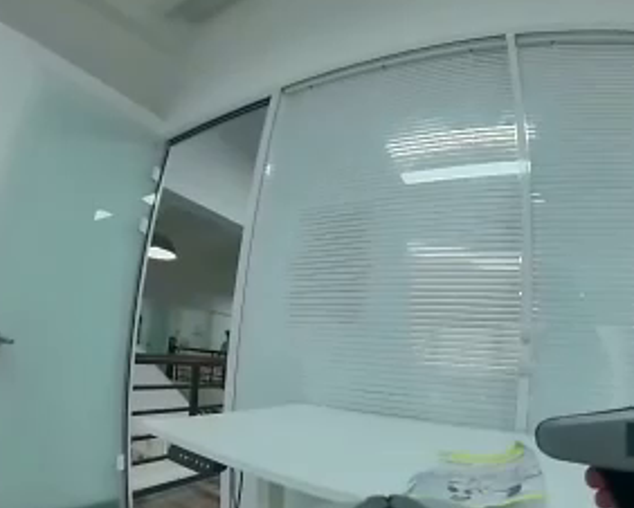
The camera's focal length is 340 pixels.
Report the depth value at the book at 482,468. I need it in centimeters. 41.2 cm
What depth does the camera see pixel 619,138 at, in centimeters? 82.0 cm
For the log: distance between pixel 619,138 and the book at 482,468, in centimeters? 108.4 cm
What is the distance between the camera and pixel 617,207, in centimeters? 77.3 cm
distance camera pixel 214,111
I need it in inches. 76.5 in
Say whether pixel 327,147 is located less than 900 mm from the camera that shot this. no
